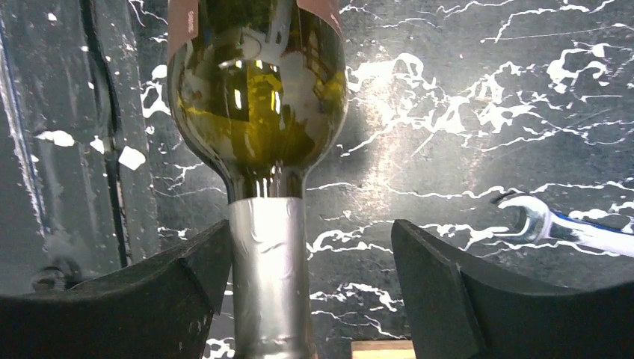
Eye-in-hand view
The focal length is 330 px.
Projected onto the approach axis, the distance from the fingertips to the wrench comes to 6 cm.
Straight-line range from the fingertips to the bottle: 7 cm.
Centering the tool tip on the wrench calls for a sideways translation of 19 cm to the right.
